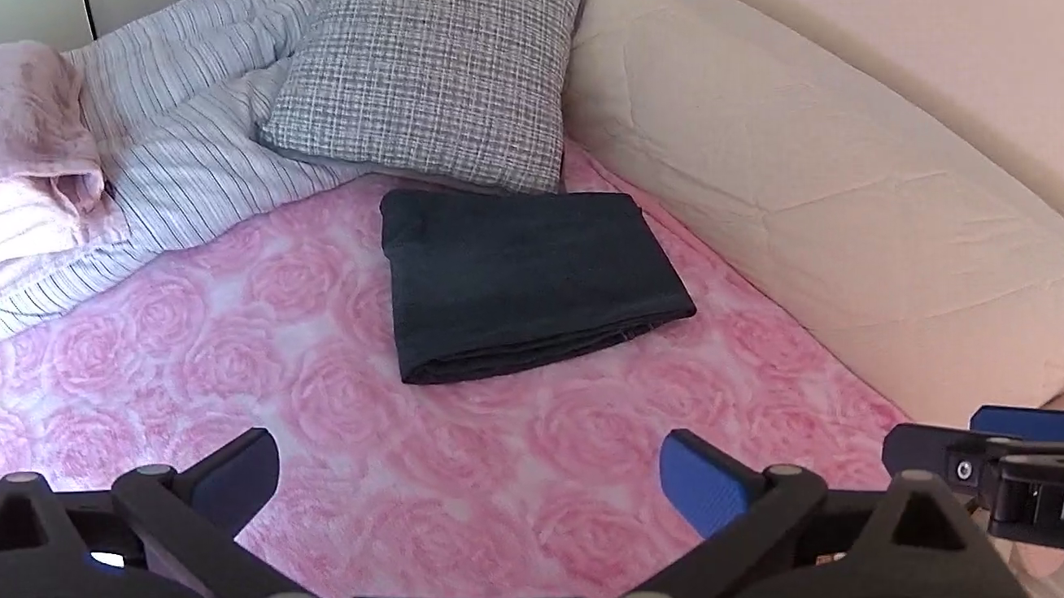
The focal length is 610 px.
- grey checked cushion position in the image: <439, 57>
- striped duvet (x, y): <187, 122>
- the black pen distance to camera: Can't see any black pen.
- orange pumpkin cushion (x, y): Not in frame.
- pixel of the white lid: No white lid visible.
